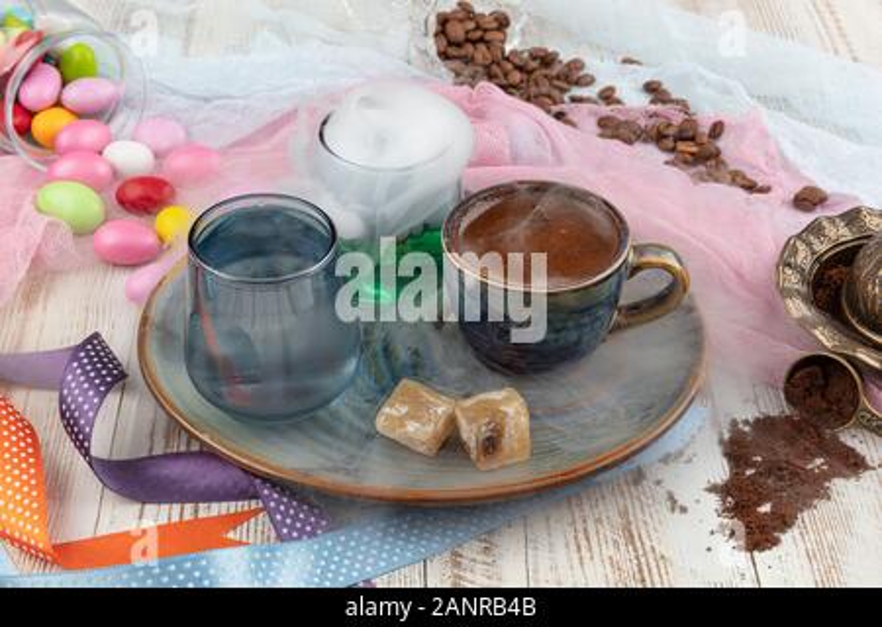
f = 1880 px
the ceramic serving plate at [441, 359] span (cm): 19.6
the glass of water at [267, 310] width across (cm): 5.4
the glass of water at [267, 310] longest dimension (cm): 8.3
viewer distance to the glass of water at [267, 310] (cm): 68.0
